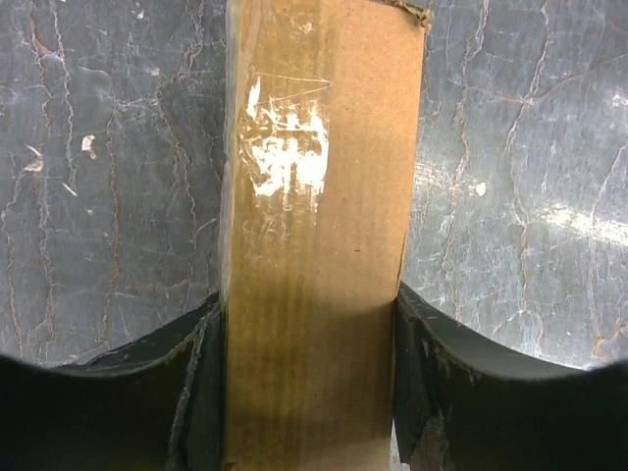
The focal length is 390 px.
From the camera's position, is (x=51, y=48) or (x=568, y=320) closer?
(x=51, y=48)

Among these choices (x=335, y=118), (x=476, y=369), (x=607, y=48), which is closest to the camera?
(x=476, y=369)

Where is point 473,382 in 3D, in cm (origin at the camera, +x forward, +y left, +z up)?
(6.1, -2.5, -2.3)

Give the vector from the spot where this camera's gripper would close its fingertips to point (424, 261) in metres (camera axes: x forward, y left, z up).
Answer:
(0.065, -0.060, 0.005)

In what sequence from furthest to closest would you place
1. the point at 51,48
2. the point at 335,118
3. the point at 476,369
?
the point at 51,48 > the point at 335,118 > the point at 476,369

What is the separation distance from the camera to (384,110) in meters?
0.104

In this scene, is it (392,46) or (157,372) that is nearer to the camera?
(157,372)

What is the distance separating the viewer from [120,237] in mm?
185

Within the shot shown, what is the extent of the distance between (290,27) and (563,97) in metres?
0.194

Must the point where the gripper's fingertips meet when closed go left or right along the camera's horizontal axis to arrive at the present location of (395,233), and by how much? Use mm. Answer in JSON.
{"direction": "right", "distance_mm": 24}

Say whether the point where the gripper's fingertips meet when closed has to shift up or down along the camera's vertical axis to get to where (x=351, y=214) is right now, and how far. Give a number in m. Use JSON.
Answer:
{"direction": "up", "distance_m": 0.025}

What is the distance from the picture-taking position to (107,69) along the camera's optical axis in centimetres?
17.6

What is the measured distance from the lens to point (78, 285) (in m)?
0.183

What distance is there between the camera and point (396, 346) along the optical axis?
0.118m

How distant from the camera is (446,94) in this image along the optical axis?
0.207 metres

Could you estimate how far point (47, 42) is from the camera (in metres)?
0.171

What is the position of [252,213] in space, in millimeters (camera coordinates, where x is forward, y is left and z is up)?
(101, 18, 6)

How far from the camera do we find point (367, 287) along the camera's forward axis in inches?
4.29

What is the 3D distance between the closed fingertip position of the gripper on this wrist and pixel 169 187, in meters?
0.091

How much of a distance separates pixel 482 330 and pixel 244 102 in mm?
193

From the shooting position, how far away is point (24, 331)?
18.1 cm

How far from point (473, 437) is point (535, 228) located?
0.636ft

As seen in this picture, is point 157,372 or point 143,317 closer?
point 157,372

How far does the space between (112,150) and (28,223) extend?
0.051 meters

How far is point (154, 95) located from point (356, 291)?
0.141 meters

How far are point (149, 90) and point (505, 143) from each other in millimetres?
189

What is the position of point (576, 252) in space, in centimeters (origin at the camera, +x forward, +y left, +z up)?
(23.2, -15.6, -1.0)
